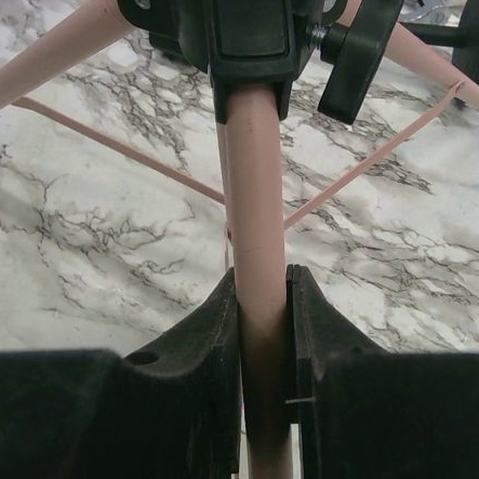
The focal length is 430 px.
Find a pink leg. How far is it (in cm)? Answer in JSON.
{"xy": [252, 132], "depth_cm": 10.5}
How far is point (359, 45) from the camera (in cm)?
10.9
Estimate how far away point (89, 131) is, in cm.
33.7
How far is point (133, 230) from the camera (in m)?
0.30
